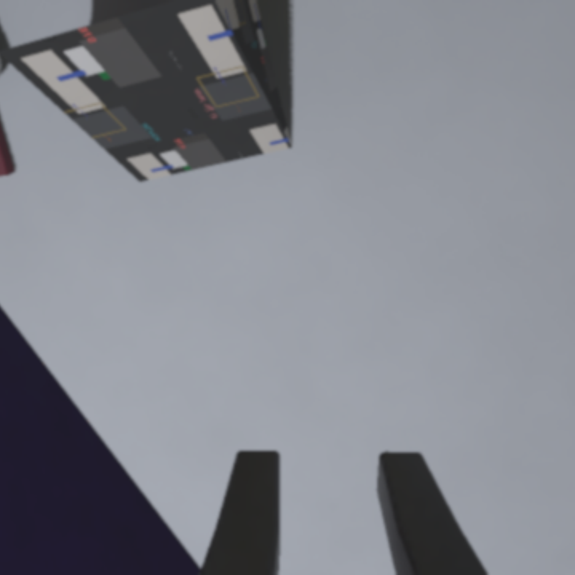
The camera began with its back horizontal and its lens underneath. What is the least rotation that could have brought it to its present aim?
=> 26 deg
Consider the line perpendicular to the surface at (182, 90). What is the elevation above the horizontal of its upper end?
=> 41 deg
